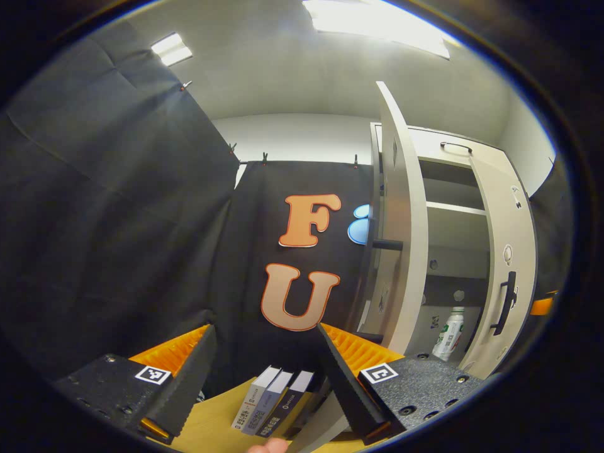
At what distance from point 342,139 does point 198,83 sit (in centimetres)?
171.5

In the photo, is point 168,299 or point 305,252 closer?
point 168,299

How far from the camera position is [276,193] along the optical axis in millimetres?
1004

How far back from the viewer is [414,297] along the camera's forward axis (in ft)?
0.40

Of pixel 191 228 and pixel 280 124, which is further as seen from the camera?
pixel 280 124

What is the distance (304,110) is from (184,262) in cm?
212.6

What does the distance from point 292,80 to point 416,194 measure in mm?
2064

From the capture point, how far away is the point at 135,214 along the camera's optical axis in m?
0.41

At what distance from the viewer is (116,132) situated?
0.982ft

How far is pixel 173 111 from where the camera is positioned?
50.0 cm

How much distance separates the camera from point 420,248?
135 millimetres

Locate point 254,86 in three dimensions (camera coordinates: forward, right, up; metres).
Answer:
(1.572, -0.402, 1.664)

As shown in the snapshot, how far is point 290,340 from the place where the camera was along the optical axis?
0.71 metres

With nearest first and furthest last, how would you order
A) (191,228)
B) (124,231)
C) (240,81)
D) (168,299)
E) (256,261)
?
(124,231) < (168,299) < (191,228) < (256,261) < (240,81)

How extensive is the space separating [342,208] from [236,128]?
1.80 m

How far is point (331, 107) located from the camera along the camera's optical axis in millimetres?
1803

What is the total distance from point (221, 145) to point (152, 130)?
480mm

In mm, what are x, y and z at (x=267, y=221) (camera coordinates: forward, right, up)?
(929, -162, 25)

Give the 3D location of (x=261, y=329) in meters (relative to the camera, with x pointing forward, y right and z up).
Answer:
(0.732, -0.153, -0.493)

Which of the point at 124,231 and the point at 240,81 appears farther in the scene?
the point at 240,81

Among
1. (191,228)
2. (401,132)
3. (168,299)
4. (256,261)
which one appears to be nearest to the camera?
(401,132)

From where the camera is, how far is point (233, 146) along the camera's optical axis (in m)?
1.06

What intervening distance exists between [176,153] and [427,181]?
84.5cm
